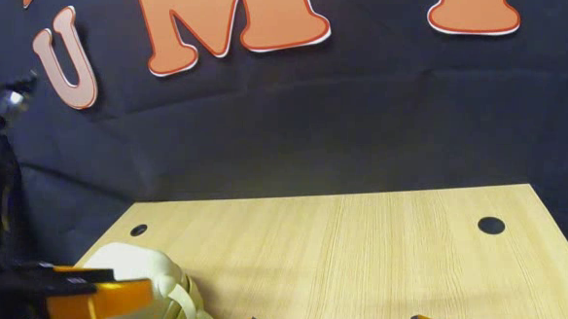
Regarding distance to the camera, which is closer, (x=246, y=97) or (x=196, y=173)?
(x=246, y=97)

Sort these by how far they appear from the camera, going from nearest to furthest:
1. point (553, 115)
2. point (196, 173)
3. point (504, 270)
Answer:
point (504, 270) → point (553, 115) → point (196, 173)

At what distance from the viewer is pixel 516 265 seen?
1.207ft

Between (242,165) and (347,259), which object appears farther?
(242,165)

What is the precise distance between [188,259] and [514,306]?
60.3 centimetres

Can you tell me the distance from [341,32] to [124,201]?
84.0cm

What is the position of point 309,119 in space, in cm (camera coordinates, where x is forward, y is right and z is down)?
(57.5, 4.6, -8.5)

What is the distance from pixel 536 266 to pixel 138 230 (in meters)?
0.885

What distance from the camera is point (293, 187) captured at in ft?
2.291

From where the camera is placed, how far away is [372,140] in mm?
570

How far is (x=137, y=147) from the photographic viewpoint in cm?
73.2

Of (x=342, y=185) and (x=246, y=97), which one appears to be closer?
(x=246, y=97)

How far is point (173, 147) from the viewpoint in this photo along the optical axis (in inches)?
27.67

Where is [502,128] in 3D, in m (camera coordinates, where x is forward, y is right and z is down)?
(0.474, 0.394, -0.076)

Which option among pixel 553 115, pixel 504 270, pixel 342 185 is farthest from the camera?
pixel 342 185

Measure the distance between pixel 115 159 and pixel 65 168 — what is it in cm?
25.6

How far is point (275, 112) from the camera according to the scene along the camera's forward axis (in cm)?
58.2

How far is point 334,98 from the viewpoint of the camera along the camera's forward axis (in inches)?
21.10

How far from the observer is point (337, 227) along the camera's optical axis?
0.584m

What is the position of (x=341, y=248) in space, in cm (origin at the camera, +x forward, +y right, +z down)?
(52.5, 10.0, 17.7)

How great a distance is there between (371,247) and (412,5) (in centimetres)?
46.0

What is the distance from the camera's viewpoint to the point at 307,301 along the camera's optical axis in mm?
432

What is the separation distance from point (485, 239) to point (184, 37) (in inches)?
26.36
